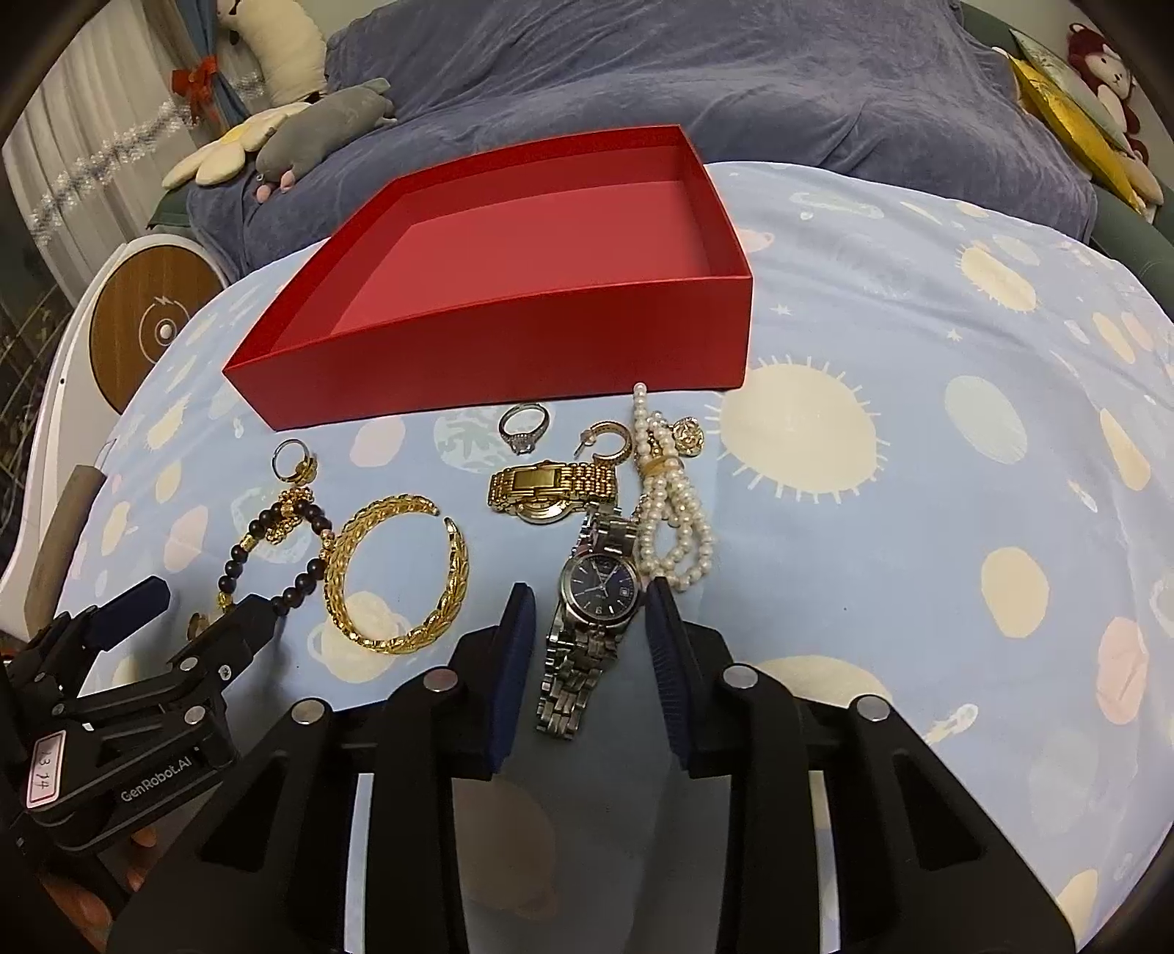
**Question:** As the camera sees it, how much left or right, up or down, and forward or back does the silver wristwatch seen at <596, 581> need to travel to get to the red box seen at <569, 266>? Use metres. Roughly is fine.
**Answer:** Left 0.01 m, up 0.15 m, forward 0.11 m.

**Question:** If the gripper fingers can only open to 0.04 m, is the silver wristwatch too wide to fit between them? Write 1 for yes and 0 for no.
**Answer:** 0

